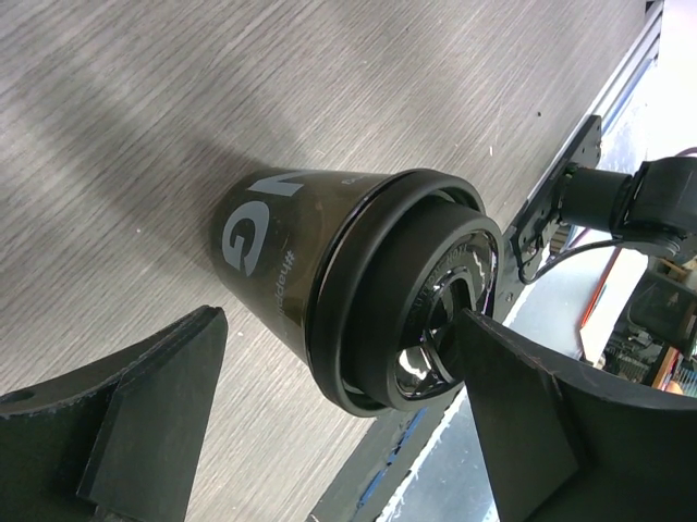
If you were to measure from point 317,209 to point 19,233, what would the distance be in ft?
0.340

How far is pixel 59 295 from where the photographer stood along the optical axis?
0.160 meters

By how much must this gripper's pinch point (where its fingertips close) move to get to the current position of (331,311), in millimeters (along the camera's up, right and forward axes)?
(5, -2, -29)

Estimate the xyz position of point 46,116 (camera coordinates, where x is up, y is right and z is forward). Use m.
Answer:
(0.049, -0.101, 0.141)

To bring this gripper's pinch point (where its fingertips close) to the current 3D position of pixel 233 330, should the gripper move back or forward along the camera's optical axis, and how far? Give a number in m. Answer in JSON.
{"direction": "forward", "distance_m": 0.073}

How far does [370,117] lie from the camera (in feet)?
0.805

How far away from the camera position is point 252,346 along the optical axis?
0.767ft

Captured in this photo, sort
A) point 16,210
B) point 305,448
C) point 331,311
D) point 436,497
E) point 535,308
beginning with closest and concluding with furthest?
point 331,311 → point 16,210 → point 305,448 → point 436,497 → point 535,308

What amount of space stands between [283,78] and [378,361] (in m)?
0.143

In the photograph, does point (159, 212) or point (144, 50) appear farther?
point (159, 212)

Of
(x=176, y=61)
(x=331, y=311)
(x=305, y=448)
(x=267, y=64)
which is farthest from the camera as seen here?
(x=305, y=448)

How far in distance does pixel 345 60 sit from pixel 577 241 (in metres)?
0.466

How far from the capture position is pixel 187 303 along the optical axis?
19.9cm

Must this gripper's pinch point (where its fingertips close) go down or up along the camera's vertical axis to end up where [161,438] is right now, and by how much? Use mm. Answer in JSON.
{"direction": "down", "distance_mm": 22}

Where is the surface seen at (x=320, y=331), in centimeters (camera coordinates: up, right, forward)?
(-1.9, -0.8, 12.2)

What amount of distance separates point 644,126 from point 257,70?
2.228ft

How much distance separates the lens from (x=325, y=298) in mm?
121

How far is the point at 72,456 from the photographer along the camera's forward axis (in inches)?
2.60

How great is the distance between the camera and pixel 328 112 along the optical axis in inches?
8.80

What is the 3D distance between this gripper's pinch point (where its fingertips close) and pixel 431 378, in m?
0.039

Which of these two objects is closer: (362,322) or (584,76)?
(362,322)

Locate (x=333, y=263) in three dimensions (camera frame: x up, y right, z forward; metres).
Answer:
(0.000, -0.004, 0.121)

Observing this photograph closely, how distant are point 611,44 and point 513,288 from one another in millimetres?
293

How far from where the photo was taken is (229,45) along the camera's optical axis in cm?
17.6

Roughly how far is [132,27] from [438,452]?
0.454 metres

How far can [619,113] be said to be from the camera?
54.5 centimetres

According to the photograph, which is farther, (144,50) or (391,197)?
(144,50)
